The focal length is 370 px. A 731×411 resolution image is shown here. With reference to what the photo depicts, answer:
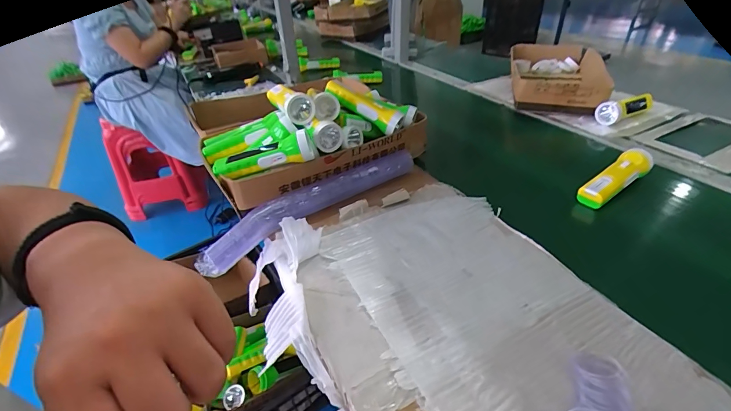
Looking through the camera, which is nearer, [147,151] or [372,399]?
[372,399]

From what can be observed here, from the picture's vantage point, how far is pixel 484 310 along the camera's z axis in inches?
18.01

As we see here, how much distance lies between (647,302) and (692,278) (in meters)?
0.114

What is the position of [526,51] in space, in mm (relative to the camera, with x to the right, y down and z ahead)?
(486, -465, 1125)

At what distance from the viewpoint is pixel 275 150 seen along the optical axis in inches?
23.45

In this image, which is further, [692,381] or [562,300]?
[562,300]

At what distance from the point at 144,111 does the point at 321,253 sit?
131.8 centimetres

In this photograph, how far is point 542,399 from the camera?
369mm

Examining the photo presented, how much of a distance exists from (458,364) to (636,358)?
0.188 metres

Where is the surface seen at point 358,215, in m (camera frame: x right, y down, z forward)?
(-0.012, 0.016, 0.632)

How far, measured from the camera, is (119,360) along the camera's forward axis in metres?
0.154

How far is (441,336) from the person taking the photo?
0.436 metres

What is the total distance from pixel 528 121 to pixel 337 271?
2.247 feet

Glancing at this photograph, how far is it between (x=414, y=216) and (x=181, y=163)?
1.446 meters

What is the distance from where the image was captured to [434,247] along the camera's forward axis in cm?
56.3

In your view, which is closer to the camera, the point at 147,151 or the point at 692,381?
the point at 692,381

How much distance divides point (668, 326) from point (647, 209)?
30.9cm

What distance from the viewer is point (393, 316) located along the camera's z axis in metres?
0.462

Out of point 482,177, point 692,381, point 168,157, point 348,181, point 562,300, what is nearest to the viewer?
point 692,381

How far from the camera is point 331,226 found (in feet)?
2.004

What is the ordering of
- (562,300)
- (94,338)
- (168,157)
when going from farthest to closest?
(168,157) → (562,300) → (94,338)

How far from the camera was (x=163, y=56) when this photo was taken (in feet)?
4.463

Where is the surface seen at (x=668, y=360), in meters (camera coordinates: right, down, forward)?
(0.320, 0.164, 0.393)
